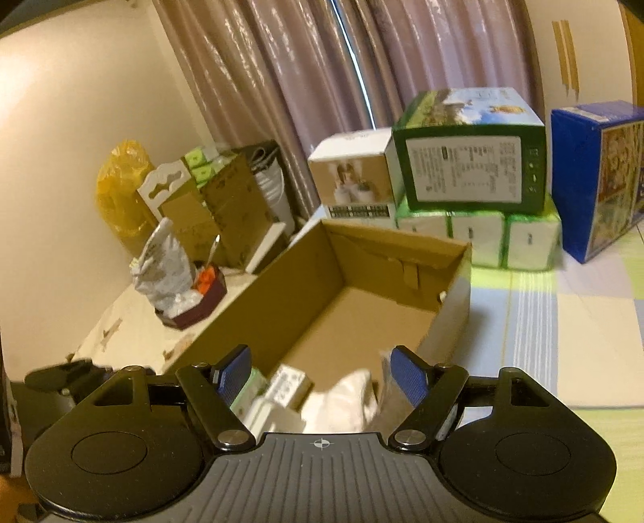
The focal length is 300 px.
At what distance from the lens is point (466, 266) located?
286mm

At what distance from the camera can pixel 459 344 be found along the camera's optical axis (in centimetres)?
34.6

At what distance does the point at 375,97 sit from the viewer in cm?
117.9

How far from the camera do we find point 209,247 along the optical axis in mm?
1167

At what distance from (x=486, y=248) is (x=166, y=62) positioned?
205.5 cm

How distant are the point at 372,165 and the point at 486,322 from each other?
10.94 inches

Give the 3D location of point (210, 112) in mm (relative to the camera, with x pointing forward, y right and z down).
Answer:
(1578, -691, -1026)

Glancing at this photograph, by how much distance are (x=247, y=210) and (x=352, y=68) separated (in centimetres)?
82.0

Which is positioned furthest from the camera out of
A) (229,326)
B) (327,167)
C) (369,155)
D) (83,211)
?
(83,211)

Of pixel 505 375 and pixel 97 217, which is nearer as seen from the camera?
pixel 505 375

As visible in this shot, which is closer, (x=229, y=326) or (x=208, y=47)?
(x=229, y=326)

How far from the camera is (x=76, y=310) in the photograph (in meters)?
1.174

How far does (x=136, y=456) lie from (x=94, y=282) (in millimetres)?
1690

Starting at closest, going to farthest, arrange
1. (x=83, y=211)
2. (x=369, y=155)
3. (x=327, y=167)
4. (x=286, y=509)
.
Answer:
(x=286, y=509), (x=369, y=155), (x=327, y=167), (x=83, y=211)

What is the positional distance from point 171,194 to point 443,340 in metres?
1.412

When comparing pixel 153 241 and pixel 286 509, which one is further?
pixel 153 241

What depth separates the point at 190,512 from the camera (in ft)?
0.112

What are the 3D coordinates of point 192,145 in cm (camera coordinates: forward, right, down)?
(171.3, -84.3, -86.7)

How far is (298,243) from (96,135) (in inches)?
60.66

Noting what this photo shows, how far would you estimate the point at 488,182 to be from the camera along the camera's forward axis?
0.333 metres

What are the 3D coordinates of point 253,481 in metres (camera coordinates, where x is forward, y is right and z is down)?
(0.044, -0.012, 0.037)

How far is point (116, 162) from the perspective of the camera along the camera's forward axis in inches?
45.19

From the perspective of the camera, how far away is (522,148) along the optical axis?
0.913 ft
